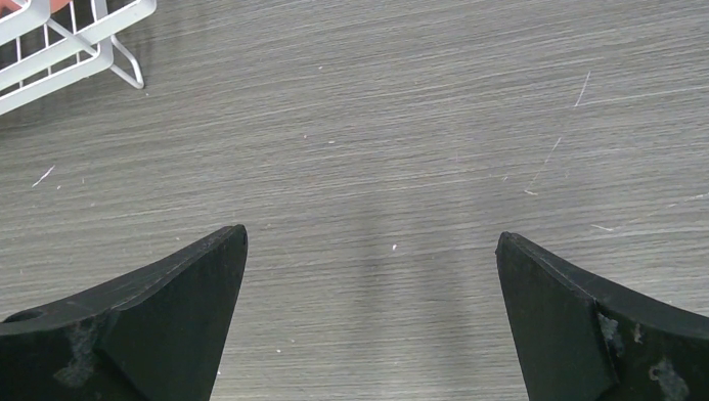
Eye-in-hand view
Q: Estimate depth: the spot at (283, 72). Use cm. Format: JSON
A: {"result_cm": 35.3}
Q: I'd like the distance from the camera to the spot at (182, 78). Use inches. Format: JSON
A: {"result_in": 14.8}
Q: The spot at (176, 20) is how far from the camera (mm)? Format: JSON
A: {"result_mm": 395}
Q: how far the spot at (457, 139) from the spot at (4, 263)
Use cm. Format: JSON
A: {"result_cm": 37.5}
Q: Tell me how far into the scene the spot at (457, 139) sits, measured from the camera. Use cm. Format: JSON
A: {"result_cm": 30.2}
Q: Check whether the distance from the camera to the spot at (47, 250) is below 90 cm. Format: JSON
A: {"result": true}
